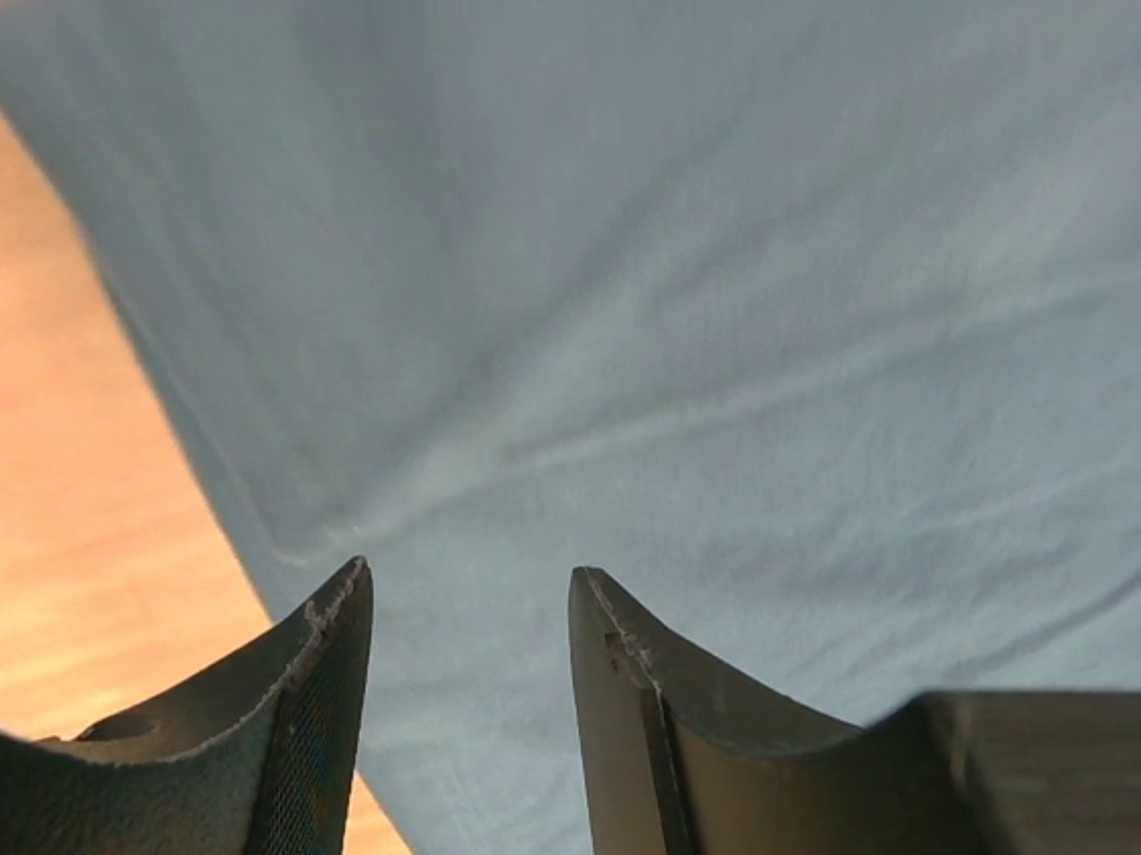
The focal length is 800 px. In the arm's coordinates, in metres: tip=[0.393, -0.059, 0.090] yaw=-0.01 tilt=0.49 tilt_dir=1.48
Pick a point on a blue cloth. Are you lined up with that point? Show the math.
Blue cloth: pixel (727, 299)
Where the gripper would land: (465, 440)
Error right in the picture: about 0.070 m
Error up in the picture: about 0.040 m
Picture right, in the arm's axes = (cos(yaw), sin(yaw)) = (cos(-0.01), sin(-0.01)) = (1.000, -0.010)
Picture up, in the arm's axes = (-sin(yaw), cos(yaw)) = (0.010, 1.000)
Move = error right * picture right + error up * picture up = 0.070 * (1.000, -0.010) + 0.040 * (0.010, 1.000) = (0.070, 0.039) m
Goal = tip + move = (0.393, -0.059) + (0.070, 0.039) = (0.463, -0.020) m
Distance to move = sqrt(0.070^2 + 0.039^2) = 0.080 m
Lined up (within 0.02 m)? 0.080 >= 0.02, so no
